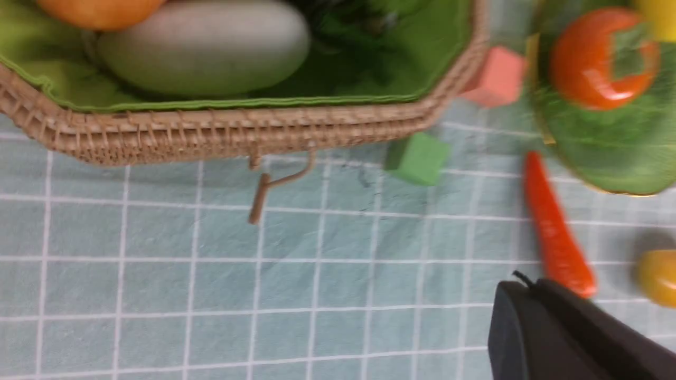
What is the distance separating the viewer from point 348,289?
1.290 feet

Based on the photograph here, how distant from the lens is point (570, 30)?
15.32 inches

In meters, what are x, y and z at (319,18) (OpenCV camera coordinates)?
(-0.016, -0.127, 0.342)

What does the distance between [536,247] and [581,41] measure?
187mm

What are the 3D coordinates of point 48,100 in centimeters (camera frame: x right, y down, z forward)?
(-12.9, -4.2, 21.2)

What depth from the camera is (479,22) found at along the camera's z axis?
0.265 m

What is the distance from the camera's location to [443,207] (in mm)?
417

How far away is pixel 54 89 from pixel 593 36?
368 mm

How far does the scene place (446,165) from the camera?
41.3cm

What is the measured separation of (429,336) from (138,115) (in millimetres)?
309

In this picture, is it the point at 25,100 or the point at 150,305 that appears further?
the point at 150,305

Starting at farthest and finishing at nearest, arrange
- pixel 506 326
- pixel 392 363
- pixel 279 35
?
pixel 392 363 → pixel 279 35 → pixel 506 326

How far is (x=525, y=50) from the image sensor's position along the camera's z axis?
1.383 ft

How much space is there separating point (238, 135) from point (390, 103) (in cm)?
8.5

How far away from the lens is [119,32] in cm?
25.4

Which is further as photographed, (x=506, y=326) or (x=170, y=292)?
(x=170, y=292)

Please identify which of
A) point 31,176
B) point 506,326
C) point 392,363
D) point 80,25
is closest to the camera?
point 506,326

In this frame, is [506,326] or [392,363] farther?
[392,363]

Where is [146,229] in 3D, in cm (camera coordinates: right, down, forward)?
(-13.8, 2.4, 33.9)

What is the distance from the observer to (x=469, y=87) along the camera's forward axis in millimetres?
390

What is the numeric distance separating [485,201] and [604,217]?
14.5 centimetres

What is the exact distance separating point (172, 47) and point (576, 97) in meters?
0.319

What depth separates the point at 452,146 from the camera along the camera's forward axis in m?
0.414
